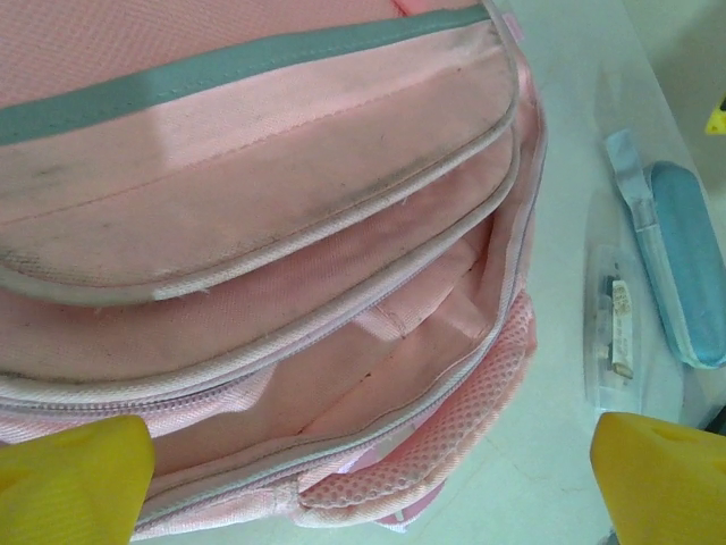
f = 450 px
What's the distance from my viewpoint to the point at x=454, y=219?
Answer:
0.170 m or so.
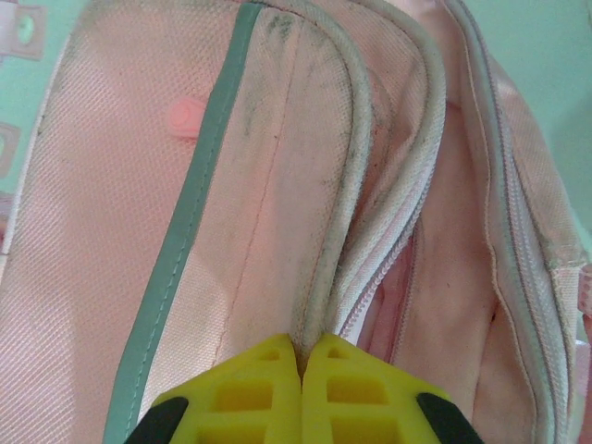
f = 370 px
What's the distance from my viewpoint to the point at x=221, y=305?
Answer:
0.121 m or so.
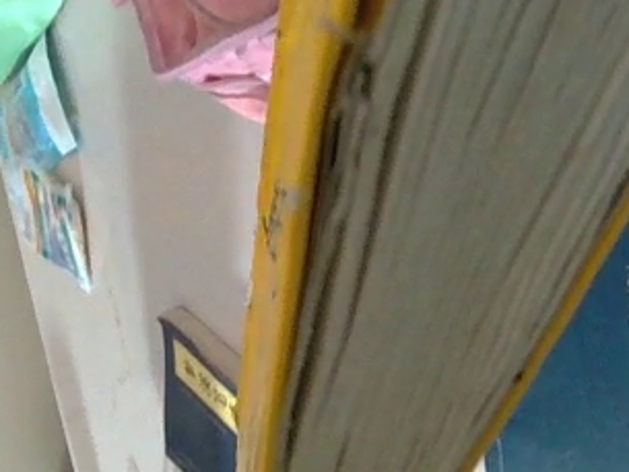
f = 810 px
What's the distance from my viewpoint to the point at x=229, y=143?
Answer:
0.460 m or so.
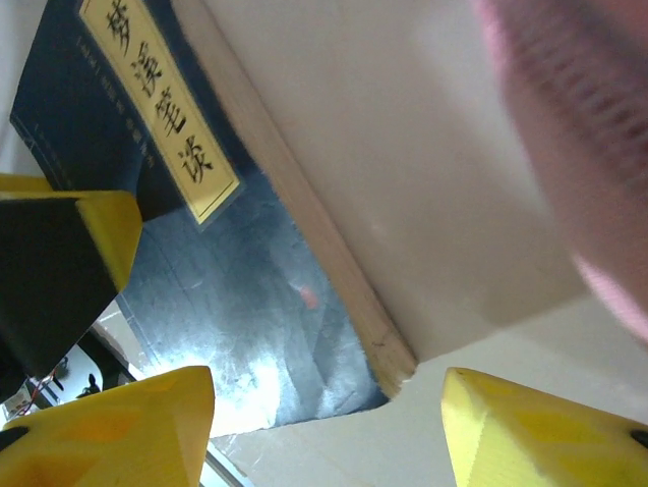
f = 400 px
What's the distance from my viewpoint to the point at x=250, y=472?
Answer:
0.194 m or so.
